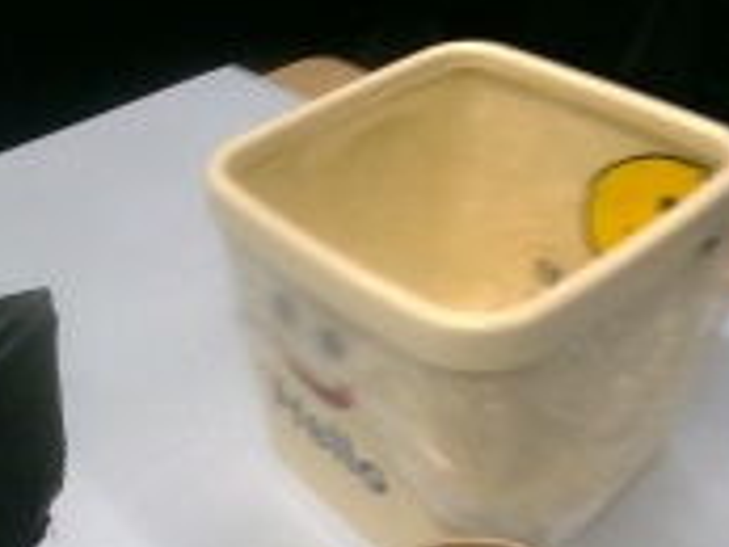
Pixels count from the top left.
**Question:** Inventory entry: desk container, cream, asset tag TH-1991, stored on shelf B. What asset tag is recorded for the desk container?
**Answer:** TH-1991

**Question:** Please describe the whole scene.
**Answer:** A cream, square container with rounded corners stands open on a pale surface, with a smiling face and the word Hello on one side. A yellow round design shows on its inside wall. A dark object sits at the left edge, and the background is mostly black.

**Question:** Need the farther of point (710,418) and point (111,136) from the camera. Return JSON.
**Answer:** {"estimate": "point (111,136)"}

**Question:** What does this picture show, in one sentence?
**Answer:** It shows a slightly blurry close-up of an open, cream-colored square container with a printed smiling face, standing on a pale surface.

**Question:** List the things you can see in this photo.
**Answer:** Cream square cup, white surface, dark object at left

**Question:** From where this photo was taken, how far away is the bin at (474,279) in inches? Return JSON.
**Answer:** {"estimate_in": 18.2}

